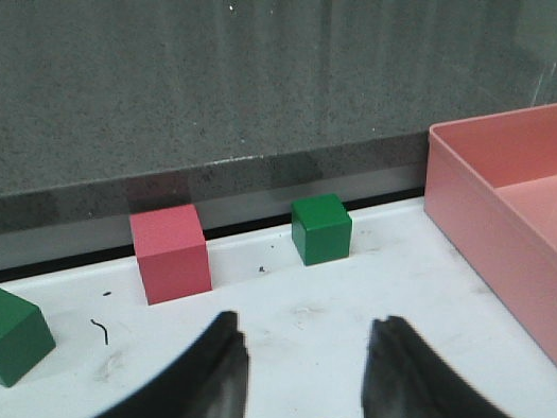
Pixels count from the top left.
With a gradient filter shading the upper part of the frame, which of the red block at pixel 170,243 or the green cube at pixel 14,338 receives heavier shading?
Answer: The red block.
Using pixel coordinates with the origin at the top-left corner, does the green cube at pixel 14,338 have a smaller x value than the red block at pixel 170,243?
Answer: Yes.
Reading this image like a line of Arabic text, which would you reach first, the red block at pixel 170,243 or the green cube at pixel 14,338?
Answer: The red block.
